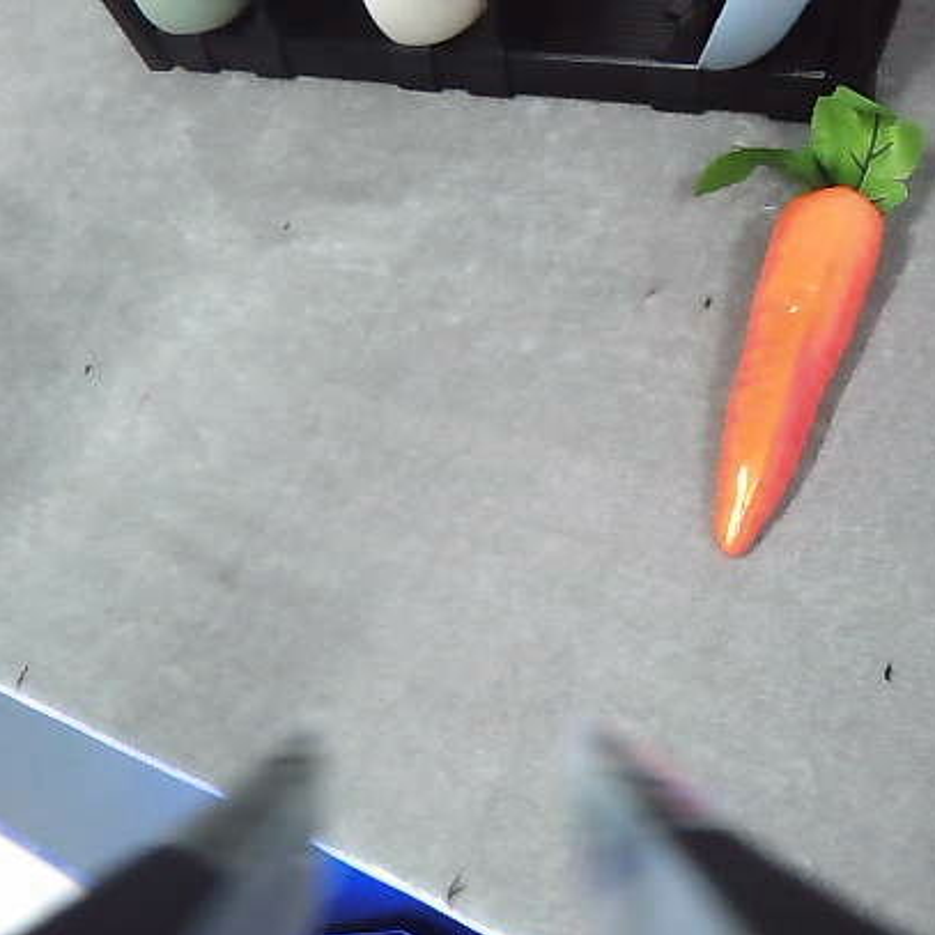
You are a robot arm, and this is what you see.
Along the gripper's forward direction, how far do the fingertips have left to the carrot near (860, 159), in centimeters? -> About 30.1 centimeters
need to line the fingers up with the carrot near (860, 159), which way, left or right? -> Right
